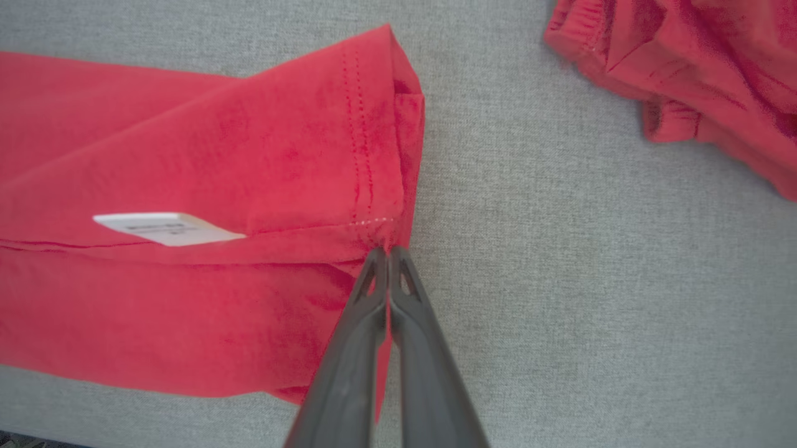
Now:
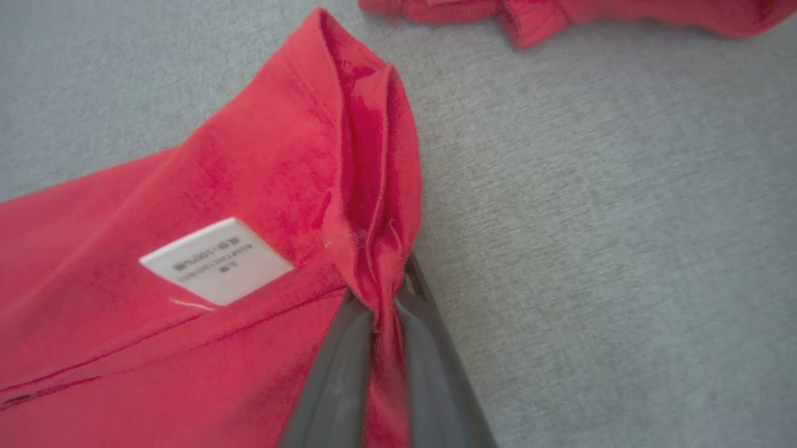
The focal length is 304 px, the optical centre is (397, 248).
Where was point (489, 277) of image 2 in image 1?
[552, 299]
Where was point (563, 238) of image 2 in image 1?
[611, 292]
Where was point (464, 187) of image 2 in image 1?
[562, 228]
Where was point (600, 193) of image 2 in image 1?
[648, 271]
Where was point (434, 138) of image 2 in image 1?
[557, 181]
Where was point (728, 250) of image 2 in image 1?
[704, 341]
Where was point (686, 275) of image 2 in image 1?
[671, 346]
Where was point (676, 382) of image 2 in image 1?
[633, 407]
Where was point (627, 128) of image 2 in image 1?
[686, 233]
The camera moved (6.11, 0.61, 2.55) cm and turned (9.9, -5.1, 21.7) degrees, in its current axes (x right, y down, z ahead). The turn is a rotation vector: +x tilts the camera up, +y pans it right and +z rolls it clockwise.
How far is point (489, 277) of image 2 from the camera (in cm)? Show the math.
Same point in image 1: (552, 299)
Lens distortion: small
Corrected for the turn = (552, 299) rotated by (-9.9, 5.1, -21.7) degrees = (611, 285)
Shift in x = 611 - 489 = 122 px
Pixels from centre = 611 - 397 = 214 px
Depth = (focal length × move right - pixels from centre × move ahead) / shift = (304 × 6.11 - 214 × 2.55) / 122 = (1857.44 - 545.7) / 122 = 1311.74 / 122 = 10.8 cm
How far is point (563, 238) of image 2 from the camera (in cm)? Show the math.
Same point in image 1: (611, 292)
Lens distortion: small
Corrected for the turn = (611, 292) rotated by (-9.9, 5.1, -21.7) degrees = (670, 254)
Shift in x = 670 - 563 = 107 px
Pixels from centre = 670 - 397 = 273 px
Depth = (focal length × move right - pixels from centre × move ahead) / shift = (304 × 6.11 - 273 × 2.55) / 107 = (1857.44 - 696.15) / 107 = 1161.29 / 107 = 10.9 cm
